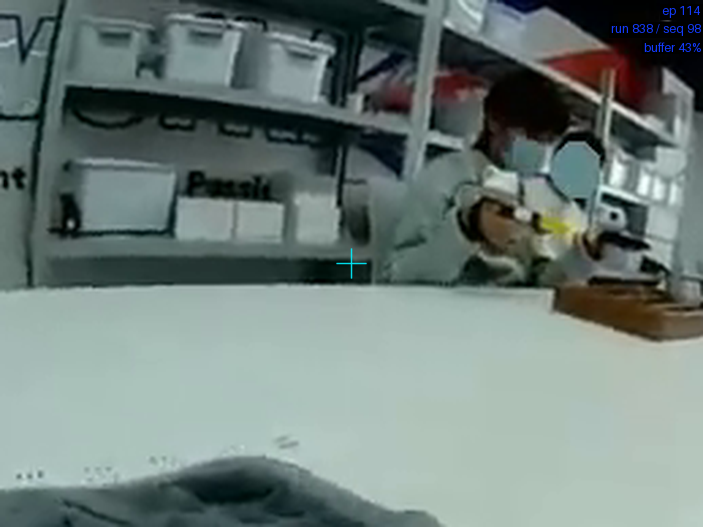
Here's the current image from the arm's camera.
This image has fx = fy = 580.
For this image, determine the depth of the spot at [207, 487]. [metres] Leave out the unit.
0.18
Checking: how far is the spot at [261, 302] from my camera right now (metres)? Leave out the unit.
0.84
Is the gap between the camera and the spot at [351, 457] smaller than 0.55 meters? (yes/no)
yes
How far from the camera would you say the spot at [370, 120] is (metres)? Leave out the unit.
2.41
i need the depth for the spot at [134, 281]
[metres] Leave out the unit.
2.42
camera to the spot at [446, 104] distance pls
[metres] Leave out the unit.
3.02
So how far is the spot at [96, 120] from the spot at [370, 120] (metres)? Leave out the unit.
1.19
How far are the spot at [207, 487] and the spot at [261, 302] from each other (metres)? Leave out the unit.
0.66
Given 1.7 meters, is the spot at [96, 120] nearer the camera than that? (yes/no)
no
